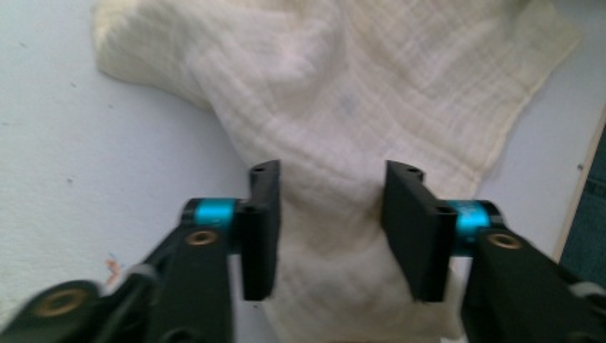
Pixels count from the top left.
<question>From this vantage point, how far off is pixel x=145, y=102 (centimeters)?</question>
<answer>Approximately 18.2 centimeters</answer>
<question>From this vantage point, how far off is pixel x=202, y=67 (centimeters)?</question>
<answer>Approximately 14.4 centimeters</answer>
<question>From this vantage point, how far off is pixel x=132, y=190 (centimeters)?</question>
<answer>Approximately 15.3 centimeters</answer>
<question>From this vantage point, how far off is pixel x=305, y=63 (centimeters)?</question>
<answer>Approximately 15.6 centimeters</answer>
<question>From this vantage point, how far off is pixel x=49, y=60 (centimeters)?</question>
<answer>Approximately 19.9 centimeters</answer>
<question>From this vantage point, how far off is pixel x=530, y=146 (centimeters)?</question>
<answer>Approximately 16.7 centimeters</answer>
